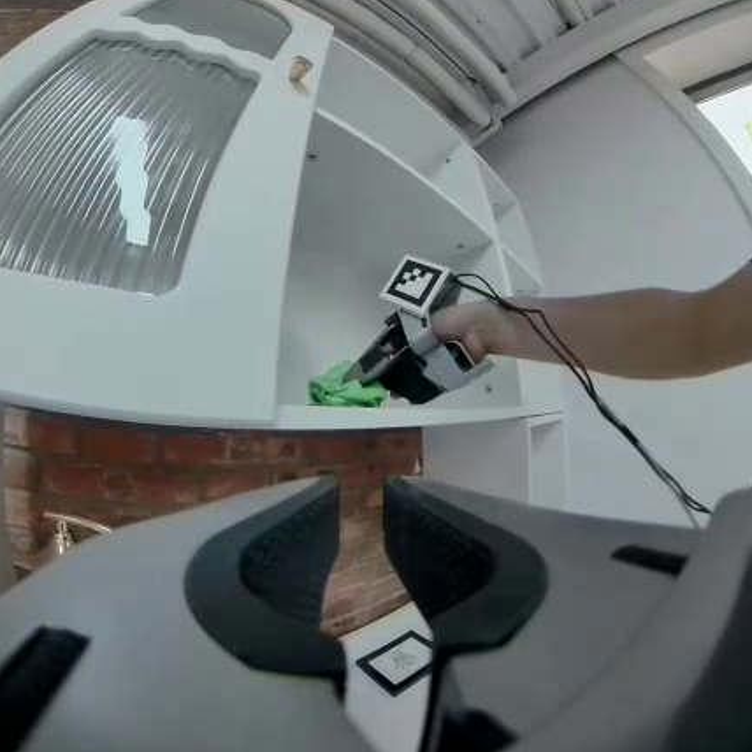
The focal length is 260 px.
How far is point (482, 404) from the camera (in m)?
0.437
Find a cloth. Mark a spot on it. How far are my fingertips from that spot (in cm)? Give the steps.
Where the fingertips would meet: pixel (379, 467), depth ≈ 11.0 cm
Cloth: pixel (348, 390), depth ≈ 33.6 cm
Ahead = object depth - fingertip depth = 33.6 - 11.0 = 22.6 cm
Right of the fingertips ≈ -2.4 cm
Down from the fingertips ≈ 0.4 cm
Distance = √(ahead² + right² + down²) = √(22.6² + (-2.4)² + 0.4²) = 22.7 cm
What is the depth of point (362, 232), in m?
0.451
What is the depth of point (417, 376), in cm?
32.7
